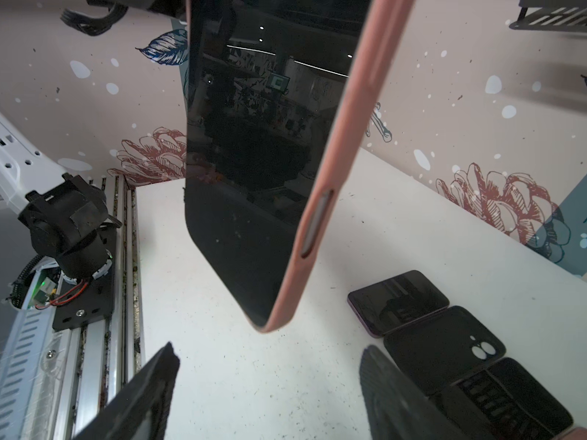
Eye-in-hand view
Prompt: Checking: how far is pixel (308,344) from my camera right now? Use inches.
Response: 13.5 inches or so.

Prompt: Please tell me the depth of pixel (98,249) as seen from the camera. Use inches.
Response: Maybe 14.2 inches.

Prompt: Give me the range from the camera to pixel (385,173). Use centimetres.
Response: Close to 73.7 centimetres.

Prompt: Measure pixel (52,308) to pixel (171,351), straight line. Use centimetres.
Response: approx 40.1 centimetres

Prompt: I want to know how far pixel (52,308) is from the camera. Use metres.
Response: Roughly 0.331 metres.

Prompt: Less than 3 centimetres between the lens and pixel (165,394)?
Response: no

